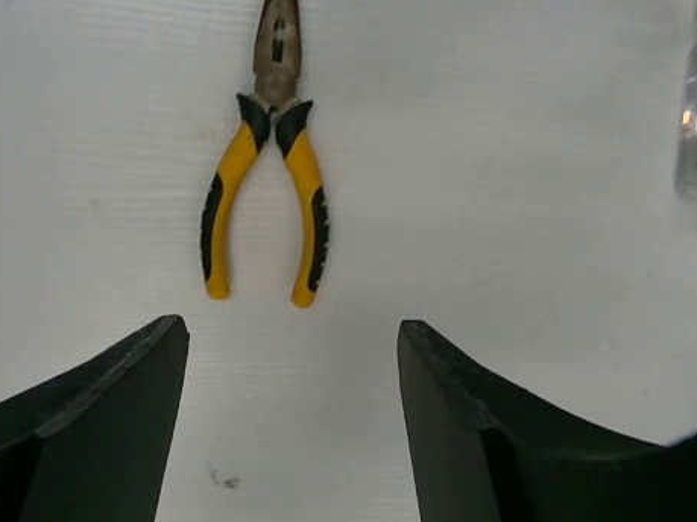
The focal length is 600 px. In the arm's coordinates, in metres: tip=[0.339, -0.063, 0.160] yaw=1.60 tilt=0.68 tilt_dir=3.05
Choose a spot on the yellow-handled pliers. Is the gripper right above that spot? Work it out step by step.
Yellow-handled pliers: at (274, 105)
Where the gripper would land: (273, 236)
Gap right in the picture ≈ 0.001 m
Gap up in the picture ≈ 0.062 m
Picture right, in the arm's axes = (cos(yaw), sin(yaw)) = (cos(1.60), sin(1.60)) = (-0.029, 1.000)
Picture up, in the arm's axes = (-sin(yaw), cos(yaw)) = (-1.000, -0.029)
Move = gap right × picture right + gap up × picture up = 0.001 × (-0.029, 1.000) + 0.062 × (-1.000, -0.029) = (-0.062, -0.001) m
Goal = tip + move = (0.339, -0.063) + (-0.062, -0.001) = (0.277, -0.064) m
Length of the move = √((-0.062)² + (-0.001)²) = 0.062 m
Lined up (within 0.02 m)? 0.062 ≥ 0.02, so no
